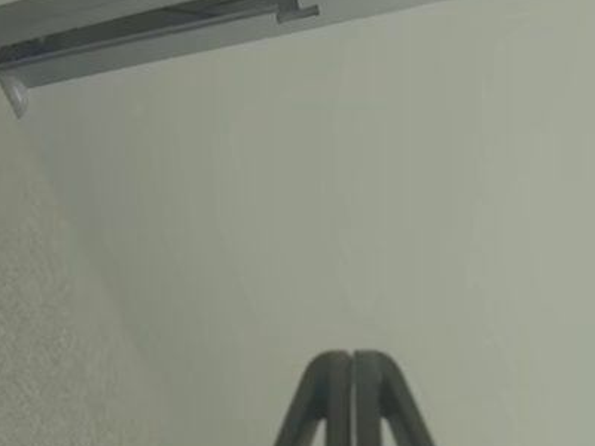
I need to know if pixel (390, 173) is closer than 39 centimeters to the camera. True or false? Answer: false
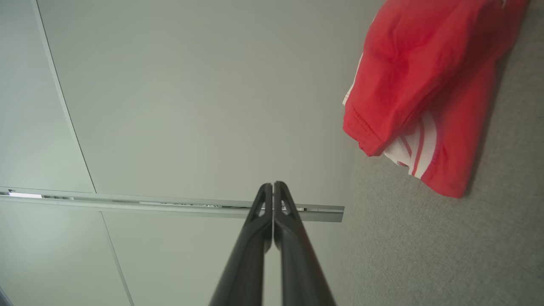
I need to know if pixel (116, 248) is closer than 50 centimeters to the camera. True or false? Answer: false
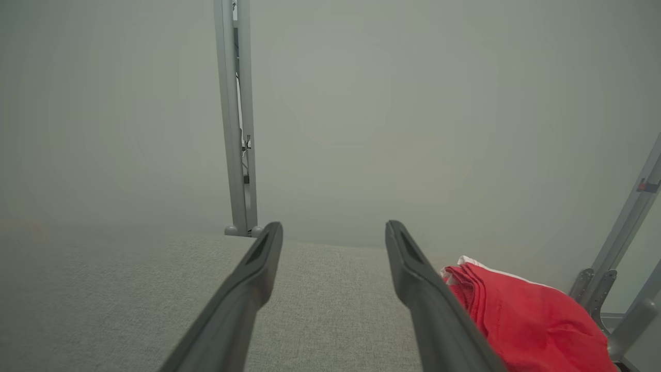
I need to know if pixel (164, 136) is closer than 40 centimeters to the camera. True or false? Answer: false
